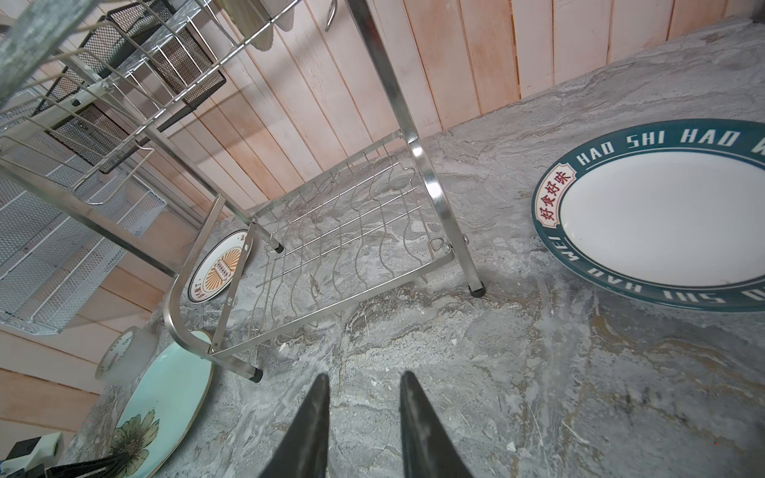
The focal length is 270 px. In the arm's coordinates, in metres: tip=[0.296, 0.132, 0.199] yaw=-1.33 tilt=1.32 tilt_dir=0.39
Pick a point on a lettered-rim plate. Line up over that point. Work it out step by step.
Lettered-rim plate: at (662, 216)
Where the gripper would land: (479, 464)
Error right in the picture ≈ 0.214 m
Error up in the picture ≈ 0.151 m
Picture right, in the arm's axes = (cos(yaw), sin(yaw)) = (cos(-1.33), sin(-1.33)) = (0.238, -0.971)
Picture up, in the arm's axes = (-sin(yaw), cos(yaw)) = (0.971, 0.238)
Move = error right · picture right + error up · picture up = 0.214 · (0.238, -0.971) + 0.151 · (0.971, 0.238) = (0.198, -0.172) m
Target = tip + move = (0.296, 0.132) + (0.198, -0.172) = (0.494, -0.040) m
Length of the move = √(0.198² + (-0.172)²) = 0.262 m
Lined up to begin with (within 0.02 m)? 0.262 ≥ 0.02, so no
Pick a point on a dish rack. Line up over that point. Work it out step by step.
Dish rack: at (344, 231)
Where the gripper would land: (479, 464)
Error right in the picture ≈ -0.134 m
Error up in the picture ≈ 0.311 m
Picture right, in the arm's axes = (cos(yaw), sin(yaw)) = (cos(-1.33), sin(-1.33)) = (0.238, -0.971)
Picture up, in the arm's axes = (-sin(yaw), cos(yaw)) = (0.971, 0.238)
Move = error right · picture right + error up · picture up = -0.134 · (0.238, -0.971) + 0.311 · (0.971, 0.238) = (0.270, 0.204) m
Target = tip + move = (0.296, 0.132) + (0.270, 0.204) = (0.566, 0.336) m
Length of the move = √(0.270² + 0.204²) = 0.338 m
Lined up to begin with (within 0.02 m)? 0.338 ≥ 0.02, so no
